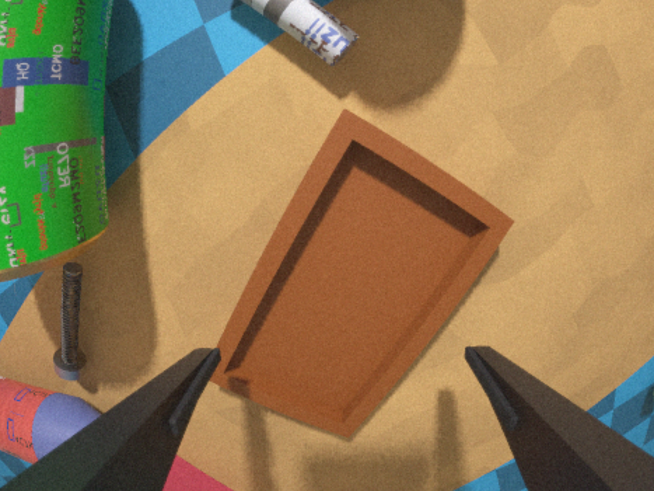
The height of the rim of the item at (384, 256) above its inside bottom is 0.9 centimetres.
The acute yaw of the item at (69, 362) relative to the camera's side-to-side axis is 67°.
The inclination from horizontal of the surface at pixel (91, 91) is 81°.
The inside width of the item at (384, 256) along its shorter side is 5.8 centimetres.
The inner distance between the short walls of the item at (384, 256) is 10.6 centimetres.
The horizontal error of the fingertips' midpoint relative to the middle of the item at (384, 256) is 0.5 centimetres.
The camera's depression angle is 72°.
